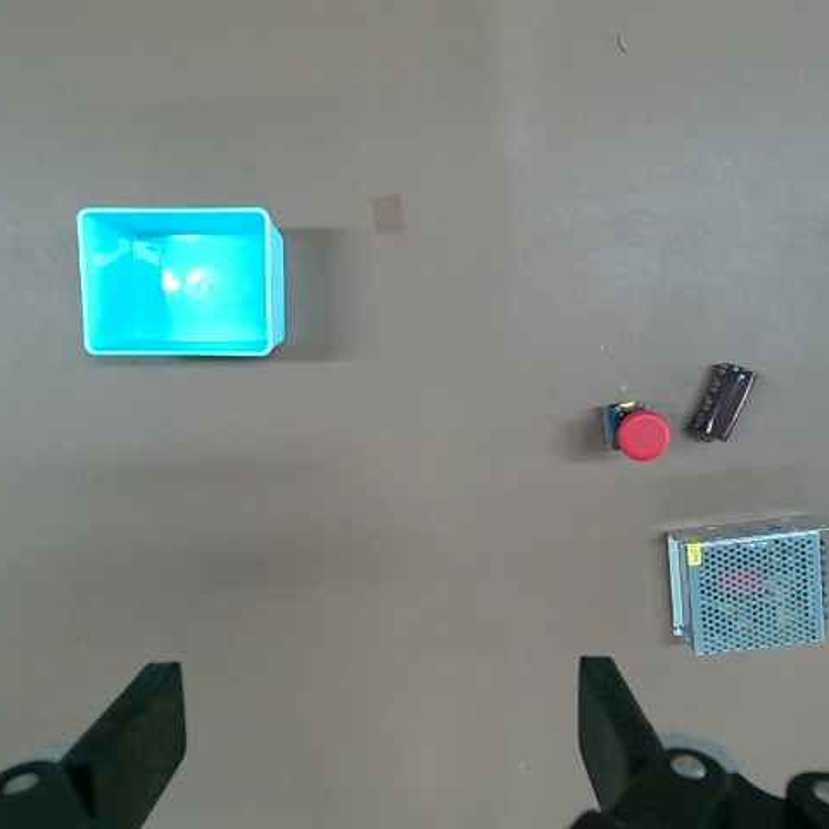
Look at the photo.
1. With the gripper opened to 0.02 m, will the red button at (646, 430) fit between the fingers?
no
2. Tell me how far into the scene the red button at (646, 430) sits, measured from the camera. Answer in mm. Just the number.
499
